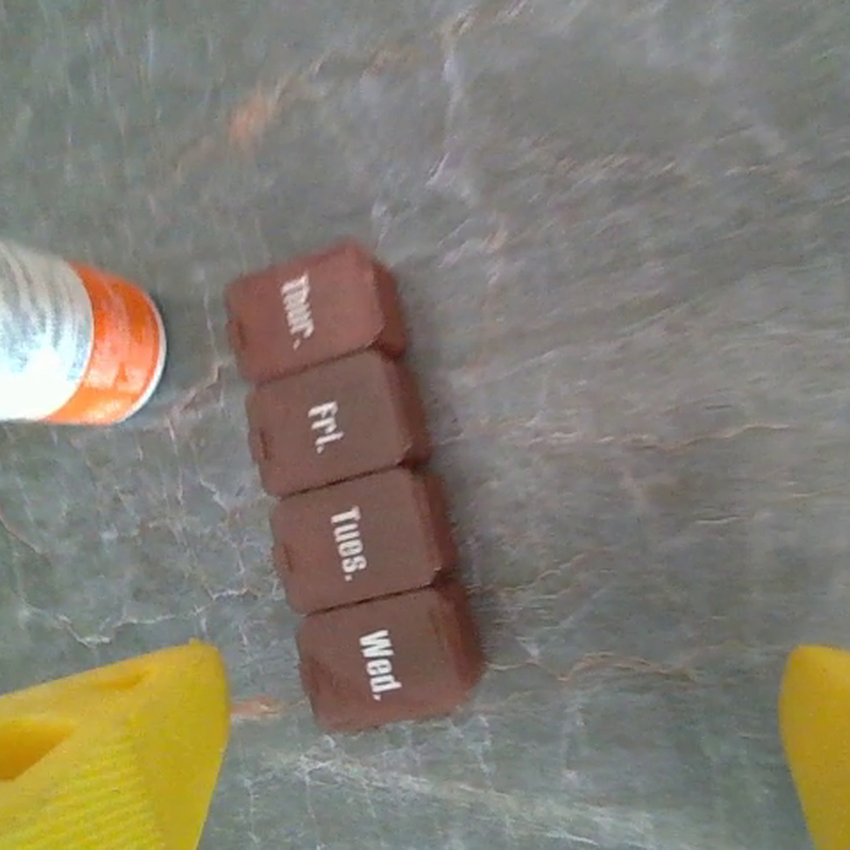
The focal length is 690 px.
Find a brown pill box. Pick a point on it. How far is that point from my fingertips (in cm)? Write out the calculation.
Where the fingertips would meet: at (504, 679), depth ≈ 9.3 cm
Brown pill box: at (390, 659), depth ≈ 16.1 cm
Ahead = object depth − fingertip depth = 16.1 − 9.3 = 6.8 cm
Right of the fingertips ≈ -2.6 cm
Down from the fingertips ≈ 2.1 cm
Total distance = √(ahead² + right² + down²) = √(6.8² + (-2.6)² + 2.1²) = 7.6 cm
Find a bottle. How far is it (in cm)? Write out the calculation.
Location: (39, 337)
Edges: (41, 420), (48, 256)
Size in pixels = √((48 − 41)² + (420 − 256)²) = 164 px
Real size ≈ 4.1 cm
Depth = focal length × real size / size in pixels = 690 × 4.1 / 164 = 17.2 cm
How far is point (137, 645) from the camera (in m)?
0.20
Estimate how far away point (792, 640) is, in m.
0.16
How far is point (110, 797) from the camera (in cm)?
6.7
